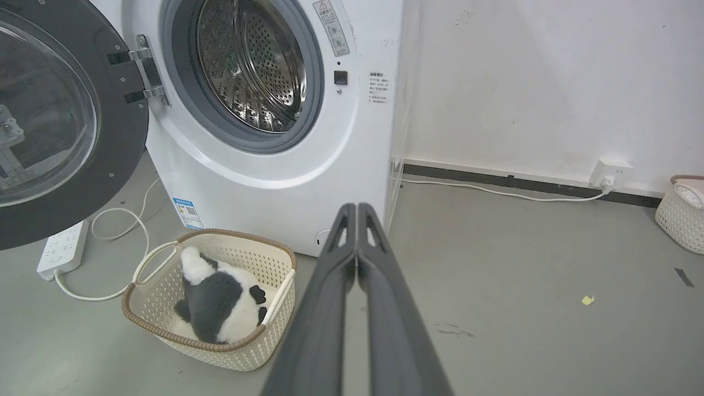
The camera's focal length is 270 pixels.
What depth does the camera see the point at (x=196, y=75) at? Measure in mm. It's 591 millimeters away.
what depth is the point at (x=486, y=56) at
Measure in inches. Somewhere near 31.9 inches.
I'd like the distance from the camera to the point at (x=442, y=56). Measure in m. That's 0.844 meters.
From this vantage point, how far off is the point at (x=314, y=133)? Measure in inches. Depth: 20.7 inches.
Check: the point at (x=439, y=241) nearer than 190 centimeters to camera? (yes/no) yes
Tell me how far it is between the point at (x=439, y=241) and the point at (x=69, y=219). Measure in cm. It's about 87.3 centimeters.
